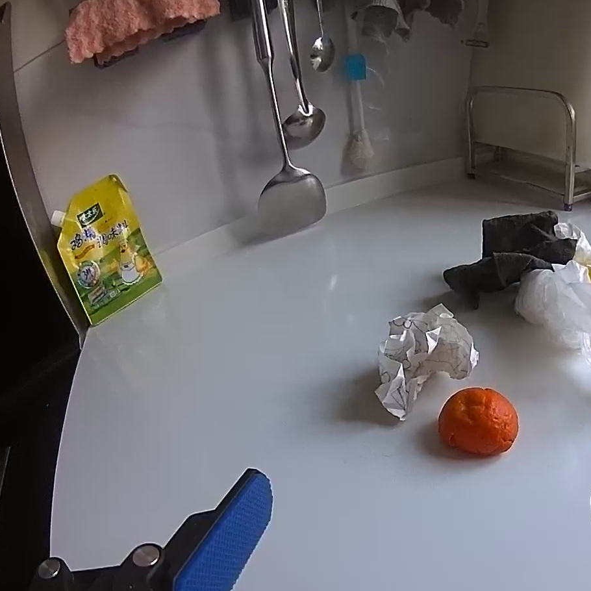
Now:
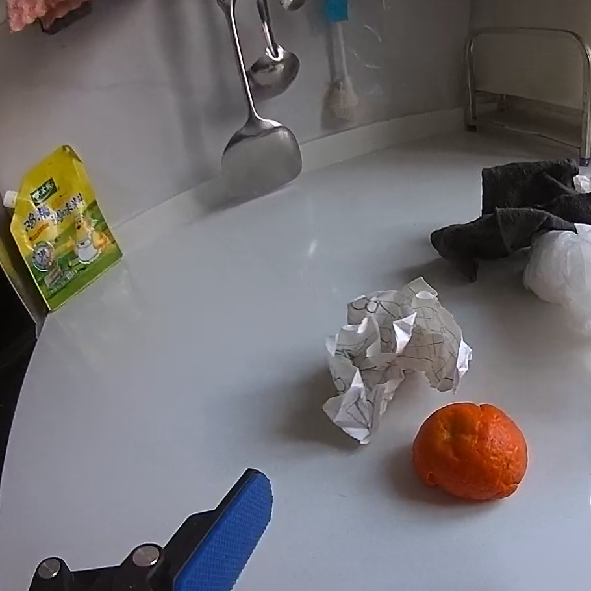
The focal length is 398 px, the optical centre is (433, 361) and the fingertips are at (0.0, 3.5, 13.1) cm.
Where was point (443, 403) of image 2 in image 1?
[459, 388]
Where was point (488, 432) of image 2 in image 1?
[491, 404]
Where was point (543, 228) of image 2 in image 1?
[528, 267]
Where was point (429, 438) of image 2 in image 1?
[450, 410]
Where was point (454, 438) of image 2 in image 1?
[468, 408]
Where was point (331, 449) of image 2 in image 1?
[376, 425]
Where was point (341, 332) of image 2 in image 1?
[389, 340]
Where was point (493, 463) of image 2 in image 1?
[495, 423]
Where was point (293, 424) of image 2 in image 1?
[344, 410]
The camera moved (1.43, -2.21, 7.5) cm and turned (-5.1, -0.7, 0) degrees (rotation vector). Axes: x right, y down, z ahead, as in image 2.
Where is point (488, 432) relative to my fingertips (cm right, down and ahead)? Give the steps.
In image 1: (491, 404)
Lens distortion: small
With the camera's turn undone = (491, 404) rotated by (5.1, 0.7, 0) degrees = (496, 368)
Shift in y = 368 − 432 = -64 px
Pixels from centre = 368 − 361 = 7 px
Depth = (focal length × move down − pixels from centre × move ahead) ÷ shift = (398 × (-2.21) − 7 × 7.5) ÷ (-64) = (-879.58 − 52.5) ÷ (-64) = -932.08 ÷ (-64) = 14.6 cm
Right of the camera = (x − centre x) × depth ÷ focal length = (488 − 433) × 14.6 ÷ 398 = 2.0 cm
Down from the camera = (y − centre y) × depth ÷ focal length = (432 − 361) × 14.6 ÷ 398 = 2.6 cm
Offset = (right, down, depth) − fingertips = (2.0, 2.6, 14.6) − (0.0, 3.5, 13.1) = (2.0, -0.9, 1.5) cm
If I closed now, would that point be between the fingertips? no
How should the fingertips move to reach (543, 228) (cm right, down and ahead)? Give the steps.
In image 1: (528, 267)
Lens distortion: small
With the camera's turn undone = (528, 267) rotated by (5.1, 0.7, 0) degrees = (536, 228)
Shift in x = 536 − 543 = -7 px, too small to triangulate
Depth by eye ≈ 21.6 cm
Right of the camera ≈ 6.4 cm
Down from the camera ≈ -7.7 cm
Offset = (right, down, depth) − fingertips = (6.4, -7.7, 21.6) − (0.0, 3.5, 13.1) = (6.4, -11.2, 8.5) cm
If I closed now, would that point be between the fingertips? no
